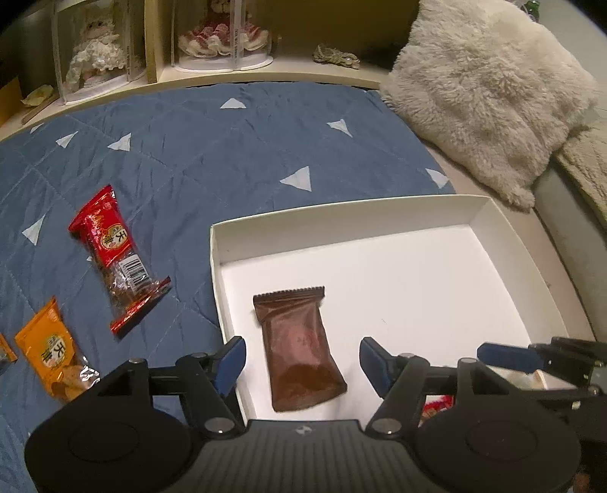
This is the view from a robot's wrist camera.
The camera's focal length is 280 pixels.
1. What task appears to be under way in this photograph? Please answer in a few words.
Sorting packets using a box
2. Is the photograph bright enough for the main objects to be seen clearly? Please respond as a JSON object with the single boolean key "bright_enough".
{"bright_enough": true}
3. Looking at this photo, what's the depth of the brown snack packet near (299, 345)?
The depth is 19.8 centimeters.
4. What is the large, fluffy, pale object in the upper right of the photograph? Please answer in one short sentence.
It is a fluffy pillow.
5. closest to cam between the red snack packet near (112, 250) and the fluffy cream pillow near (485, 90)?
the red snack packet
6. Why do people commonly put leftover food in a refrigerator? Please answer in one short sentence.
The cold slows spoilage and keeps the food safe to eat for longer.
